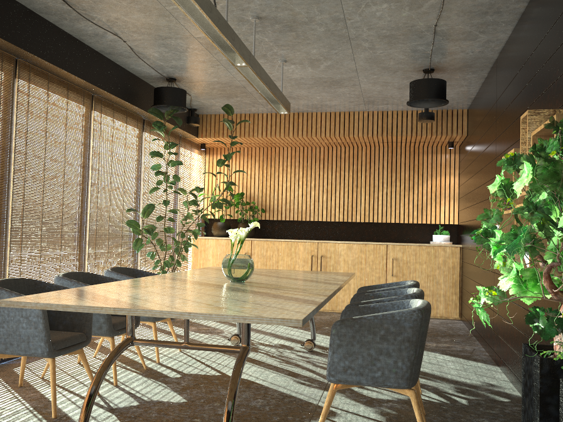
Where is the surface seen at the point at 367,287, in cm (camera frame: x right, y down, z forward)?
(91, 82, 593)

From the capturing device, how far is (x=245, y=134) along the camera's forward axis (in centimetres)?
989

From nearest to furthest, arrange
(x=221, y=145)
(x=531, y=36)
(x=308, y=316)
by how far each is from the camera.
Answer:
1. (x=308, y=316)
2. (x=531, y=36)
3. (x=221, y=145)

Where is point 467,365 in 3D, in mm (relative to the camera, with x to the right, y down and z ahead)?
(2021, 1680, 6115)

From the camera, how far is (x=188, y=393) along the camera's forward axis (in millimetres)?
4684

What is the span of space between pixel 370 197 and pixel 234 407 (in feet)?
25.2

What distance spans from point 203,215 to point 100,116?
249 cm

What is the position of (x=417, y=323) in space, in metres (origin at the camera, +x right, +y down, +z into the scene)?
(0.85, 0.70, 3.51)

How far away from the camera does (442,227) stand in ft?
34.3

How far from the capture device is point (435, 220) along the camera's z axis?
34.3ft

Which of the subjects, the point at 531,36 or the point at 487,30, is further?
the point at 487,30

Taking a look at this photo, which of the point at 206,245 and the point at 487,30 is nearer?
the point at 487,30

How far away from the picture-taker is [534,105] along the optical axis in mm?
4718

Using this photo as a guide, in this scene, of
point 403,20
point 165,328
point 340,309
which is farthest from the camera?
point 340,309

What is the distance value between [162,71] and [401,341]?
529 centimetres

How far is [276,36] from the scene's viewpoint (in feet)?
19.7

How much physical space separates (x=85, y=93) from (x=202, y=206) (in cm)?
457

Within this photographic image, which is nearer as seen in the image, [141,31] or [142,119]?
[141,31]

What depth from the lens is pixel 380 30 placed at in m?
5.77

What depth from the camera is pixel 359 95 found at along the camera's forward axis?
8.42 m

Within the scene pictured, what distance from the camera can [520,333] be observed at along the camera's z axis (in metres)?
5.06

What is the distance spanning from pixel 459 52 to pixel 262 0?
8.40 ft

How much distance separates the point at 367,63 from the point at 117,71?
3.19 metres
